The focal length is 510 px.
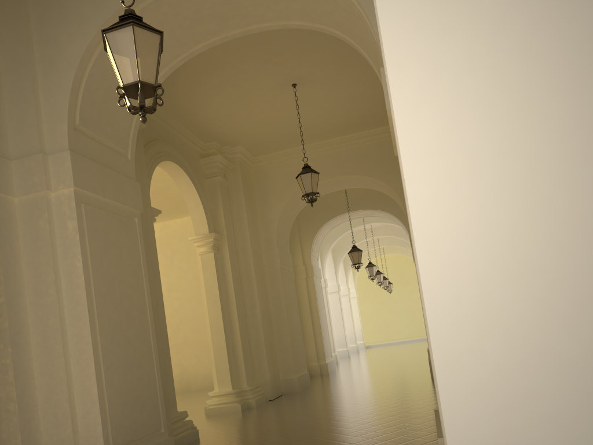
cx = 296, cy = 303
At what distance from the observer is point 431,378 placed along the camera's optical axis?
503 inches

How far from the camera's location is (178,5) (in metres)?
5.99

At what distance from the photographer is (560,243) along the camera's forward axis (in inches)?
16.1

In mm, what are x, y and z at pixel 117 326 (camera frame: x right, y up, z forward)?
(-2181, -281, 6191)

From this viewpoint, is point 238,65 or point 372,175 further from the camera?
point 372,175

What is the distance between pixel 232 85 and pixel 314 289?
9.38 m

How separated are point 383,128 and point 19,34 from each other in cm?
927

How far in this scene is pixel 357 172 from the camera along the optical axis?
44.5ft

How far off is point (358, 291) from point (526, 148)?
131ft

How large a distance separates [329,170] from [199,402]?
7.66m

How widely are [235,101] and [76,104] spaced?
5.23 metres

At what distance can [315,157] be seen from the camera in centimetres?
1384

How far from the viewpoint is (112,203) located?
650 cm

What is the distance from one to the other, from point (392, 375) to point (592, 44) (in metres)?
14.8

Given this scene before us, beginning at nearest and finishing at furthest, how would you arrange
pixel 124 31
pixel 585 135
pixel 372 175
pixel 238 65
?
pixel 585 135, pixel 124 31, pixel 238 65, pixel 372 175

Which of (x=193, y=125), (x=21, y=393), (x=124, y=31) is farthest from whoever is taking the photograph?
(x=193, y=125)

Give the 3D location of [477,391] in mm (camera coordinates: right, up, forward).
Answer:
(150, -73, 421)

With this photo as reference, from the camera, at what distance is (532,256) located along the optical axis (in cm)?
41

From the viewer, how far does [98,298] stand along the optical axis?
19.4 ft

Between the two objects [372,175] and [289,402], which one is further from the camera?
[372,175]

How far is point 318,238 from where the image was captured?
19.0 meters

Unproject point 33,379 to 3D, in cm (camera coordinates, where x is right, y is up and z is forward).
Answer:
(-294, -86, 569)

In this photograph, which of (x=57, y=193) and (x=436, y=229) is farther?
(x=57, y=193)
